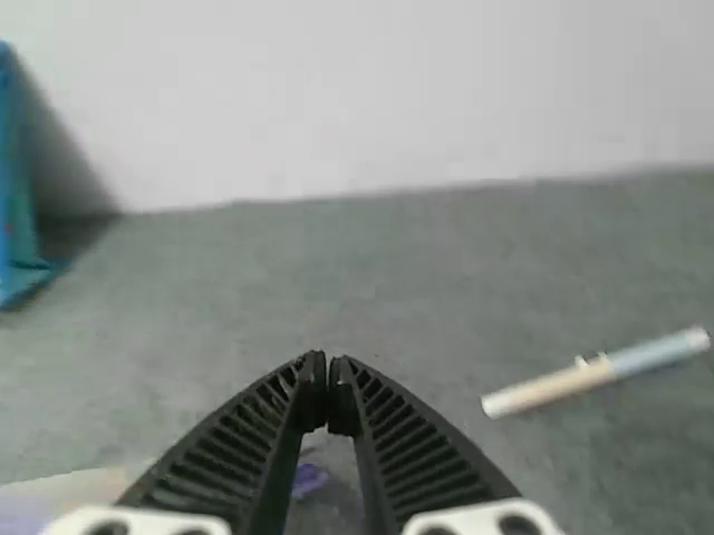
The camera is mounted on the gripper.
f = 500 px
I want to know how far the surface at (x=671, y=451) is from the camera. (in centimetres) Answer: 27.4 centimetres
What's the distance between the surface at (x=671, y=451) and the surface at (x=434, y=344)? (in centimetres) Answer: 15.2 centimetres
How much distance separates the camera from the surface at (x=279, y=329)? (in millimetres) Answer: 406 millimetres
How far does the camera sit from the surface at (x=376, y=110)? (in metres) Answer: 0.455 metres
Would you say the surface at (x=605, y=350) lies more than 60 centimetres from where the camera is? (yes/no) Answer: no
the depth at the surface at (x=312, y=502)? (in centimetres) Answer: 30.1 centimetres
